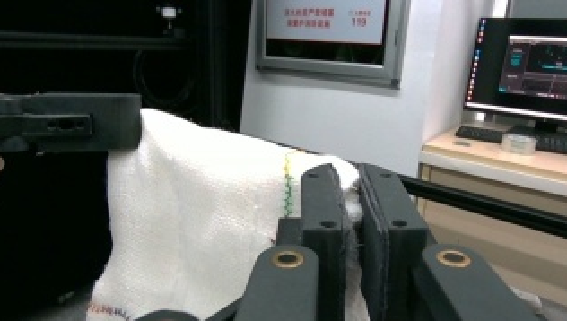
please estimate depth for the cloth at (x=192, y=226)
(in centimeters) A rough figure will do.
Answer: That's 17 cm.
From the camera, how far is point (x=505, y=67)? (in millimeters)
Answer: 1433 mm.
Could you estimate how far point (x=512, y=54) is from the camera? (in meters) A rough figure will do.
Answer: Close to 1.41 m.
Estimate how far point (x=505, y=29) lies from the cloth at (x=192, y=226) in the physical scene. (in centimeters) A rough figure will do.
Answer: Roughly 160 cm in a straight line.
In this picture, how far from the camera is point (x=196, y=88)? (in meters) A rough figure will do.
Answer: 1.45 m.
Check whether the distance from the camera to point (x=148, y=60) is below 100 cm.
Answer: No.
